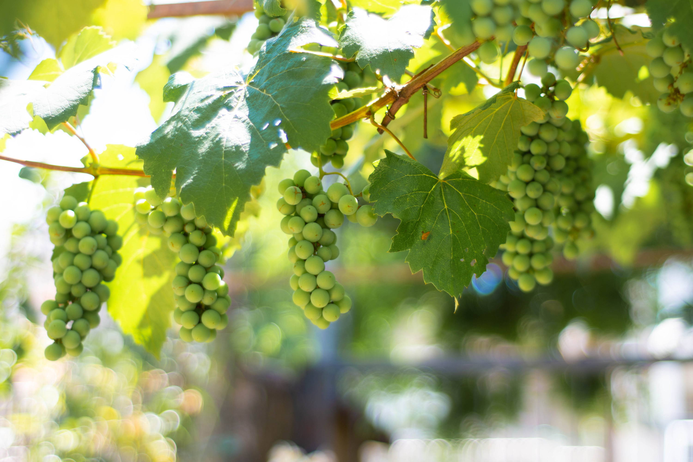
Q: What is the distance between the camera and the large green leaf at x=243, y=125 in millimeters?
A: 421
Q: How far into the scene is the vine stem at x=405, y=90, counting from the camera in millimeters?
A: 448
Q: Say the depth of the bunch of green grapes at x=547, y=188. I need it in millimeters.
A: 542
